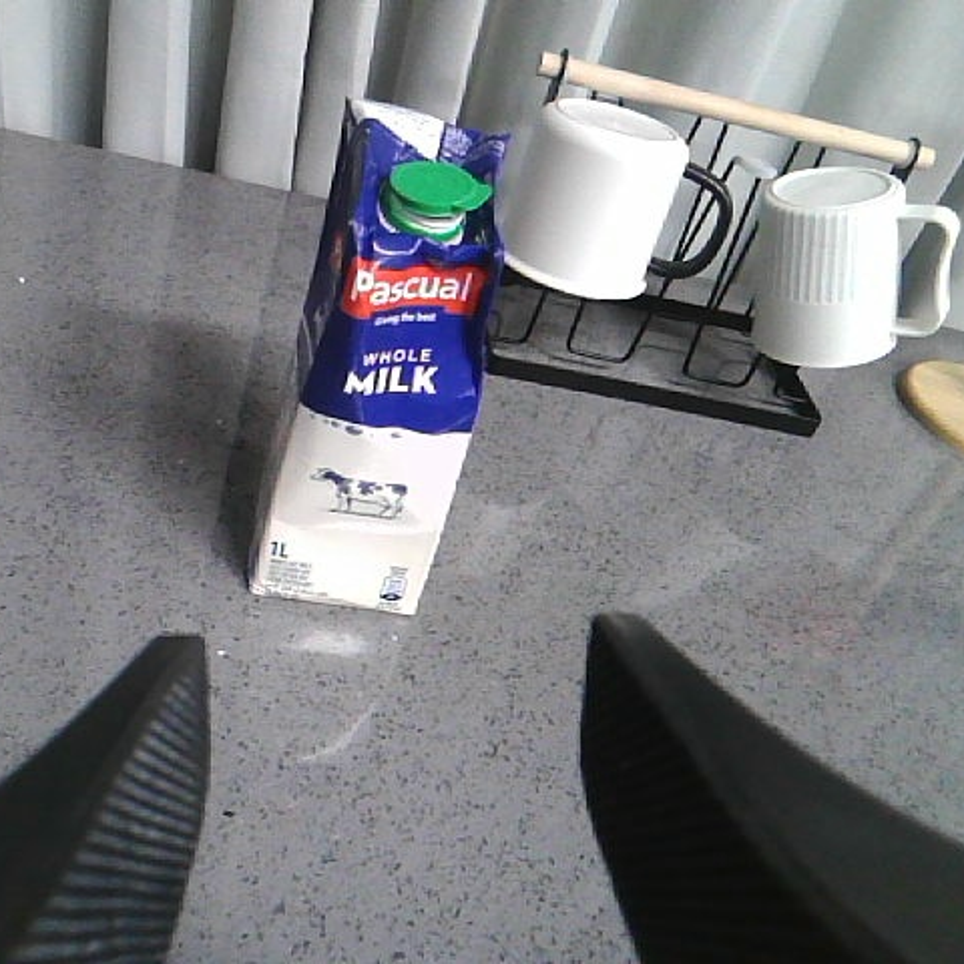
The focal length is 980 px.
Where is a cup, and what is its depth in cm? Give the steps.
Position in the image: (591, 195)
Edge pixels: (584, 296), (654, 119)
Size in the image = √((654 - 584)² + (296 - 119)²) = 190 px
Real size ≈ 10.7 cm
Depth = focal length × real size / size in the image = 980 × 10.7 / 190 = 55.2 cm
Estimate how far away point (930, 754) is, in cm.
45.5
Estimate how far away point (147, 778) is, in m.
0.092
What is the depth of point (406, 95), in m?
0.735
